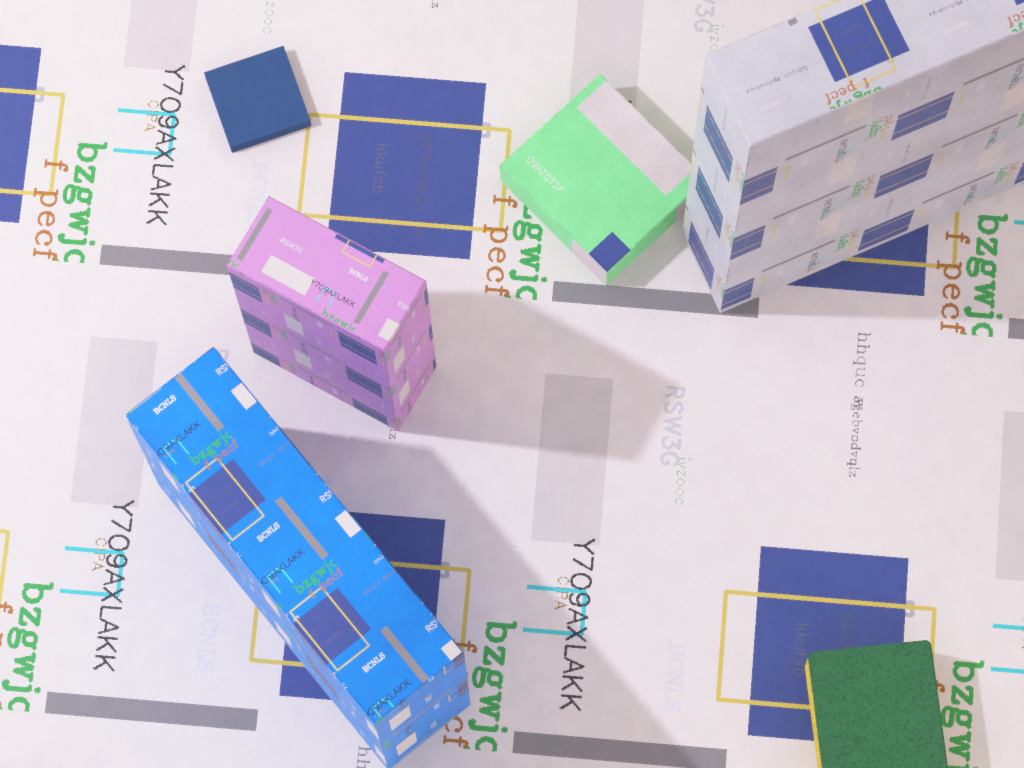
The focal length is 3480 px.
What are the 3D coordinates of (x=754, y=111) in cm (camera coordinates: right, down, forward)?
(11.4, -12.8, 163.7)

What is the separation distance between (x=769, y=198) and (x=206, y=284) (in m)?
0.352

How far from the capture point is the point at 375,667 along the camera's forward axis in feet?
5.590

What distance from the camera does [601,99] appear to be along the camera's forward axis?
1.914 m

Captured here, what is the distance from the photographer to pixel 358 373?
181.4 centimetres

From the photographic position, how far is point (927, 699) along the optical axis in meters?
1.826

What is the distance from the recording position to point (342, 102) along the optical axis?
1.945m

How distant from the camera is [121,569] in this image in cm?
187.9

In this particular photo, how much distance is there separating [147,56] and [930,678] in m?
0.557

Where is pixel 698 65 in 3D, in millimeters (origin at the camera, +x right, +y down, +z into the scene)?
(105, -179, 1949)

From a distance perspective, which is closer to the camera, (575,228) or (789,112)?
(789,112)

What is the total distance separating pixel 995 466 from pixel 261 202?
0.429m

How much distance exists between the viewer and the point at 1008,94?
5.714 feet

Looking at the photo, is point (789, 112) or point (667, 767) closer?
point (789, 112)

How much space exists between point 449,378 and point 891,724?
306 millimetres

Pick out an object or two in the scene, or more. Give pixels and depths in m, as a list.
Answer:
- tile (257, 99): 1.936 m

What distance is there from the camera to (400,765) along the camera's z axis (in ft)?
6.071
